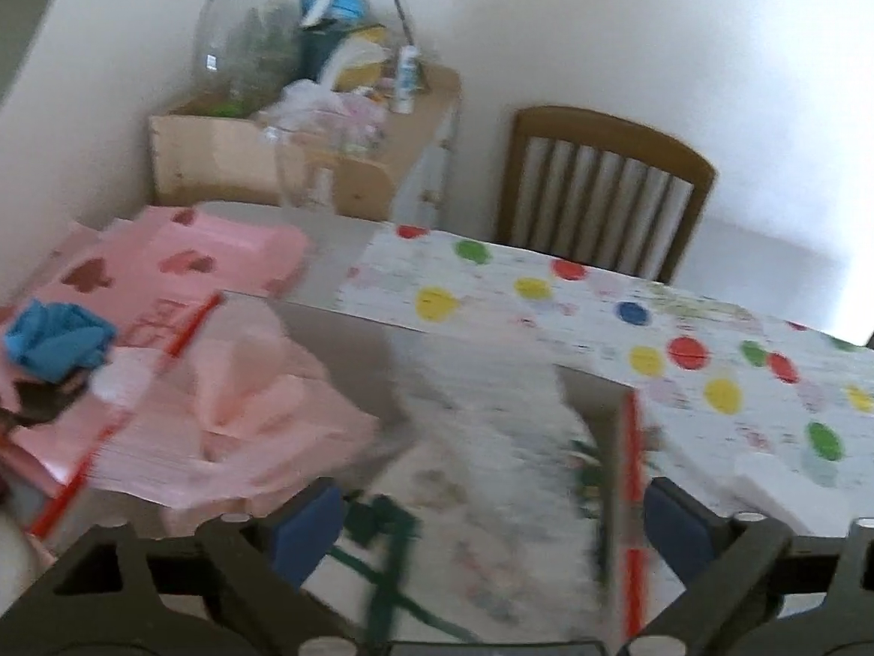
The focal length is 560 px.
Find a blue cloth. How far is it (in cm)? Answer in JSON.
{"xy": [57, 340], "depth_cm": 35.0}
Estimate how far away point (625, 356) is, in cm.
52.4
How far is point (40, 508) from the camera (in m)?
0.28
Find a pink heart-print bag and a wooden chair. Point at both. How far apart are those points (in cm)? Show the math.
Pink heart-print bag: at (199, 257), depth ≈ 49.1 cm
Wooden chair: at (605, 197), depth ≈ 119.3 cm
Offset in the image plane ≈ 58.4 cm
Depth offset = 119.3 − 49.1 = 70.2 cm
Distance = √(offset in the image plane² + depth offset²) = √(58.4² + 70.2²) = 91.3 cm
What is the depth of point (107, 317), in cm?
42.0
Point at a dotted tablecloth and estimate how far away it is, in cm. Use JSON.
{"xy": [725, 377], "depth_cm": 52.7}
